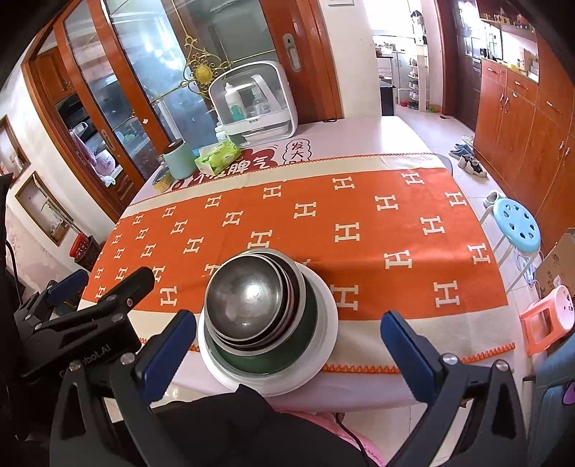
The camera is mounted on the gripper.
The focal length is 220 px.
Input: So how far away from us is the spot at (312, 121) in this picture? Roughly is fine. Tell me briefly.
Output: The camera is 76cm from the spot at (312, 121).
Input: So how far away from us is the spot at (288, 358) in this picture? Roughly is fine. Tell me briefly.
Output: The camera is 25cm from the spot at (288, 358).
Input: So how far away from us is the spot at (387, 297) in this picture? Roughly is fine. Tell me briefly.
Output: The camera is 31cm from the spot at (387, 297).
